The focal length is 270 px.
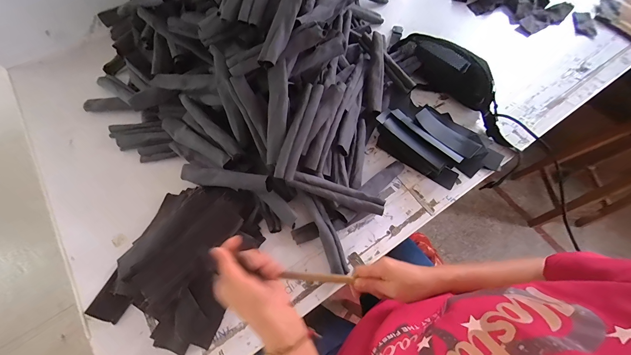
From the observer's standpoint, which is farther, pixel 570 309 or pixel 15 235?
pixel 15 235

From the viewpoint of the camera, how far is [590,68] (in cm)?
80.8

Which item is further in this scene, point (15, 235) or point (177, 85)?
point (15, 235)

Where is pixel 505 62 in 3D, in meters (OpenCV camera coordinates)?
(0.671, -0.404, 0.968)

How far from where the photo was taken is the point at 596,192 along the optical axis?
1144 mm

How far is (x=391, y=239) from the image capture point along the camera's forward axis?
543mm

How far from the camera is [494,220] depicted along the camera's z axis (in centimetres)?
140.6

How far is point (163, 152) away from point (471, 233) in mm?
1361

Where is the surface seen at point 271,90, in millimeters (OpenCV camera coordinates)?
(-78, -154, 487)

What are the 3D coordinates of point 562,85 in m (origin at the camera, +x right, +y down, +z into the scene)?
(0.693, -0.260, 0.772)

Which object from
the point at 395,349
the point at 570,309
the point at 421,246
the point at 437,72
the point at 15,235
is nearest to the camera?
the point at 570,309

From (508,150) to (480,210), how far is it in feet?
2.937

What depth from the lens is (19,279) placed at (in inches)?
46.56

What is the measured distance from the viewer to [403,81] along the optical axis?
0.626 metres

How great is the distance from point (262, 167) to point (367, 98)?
277mm

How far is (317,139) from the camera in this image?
1.727 feet

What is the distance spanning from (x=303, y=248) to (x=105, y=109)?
0.558 m

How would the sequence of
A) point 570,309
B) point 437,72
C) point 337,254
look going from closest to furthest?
1. point 570,309
2. point 337,254
3. point 437,72

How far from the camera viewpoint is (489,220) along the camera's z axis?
140.4cm

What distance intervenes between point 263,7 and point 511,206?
1630mm

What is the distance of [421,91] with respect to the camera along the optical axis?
2.332 feet

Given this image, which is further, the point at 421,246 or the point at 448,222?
the point at 448,222

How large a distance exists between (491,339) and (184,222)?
1.525 feet
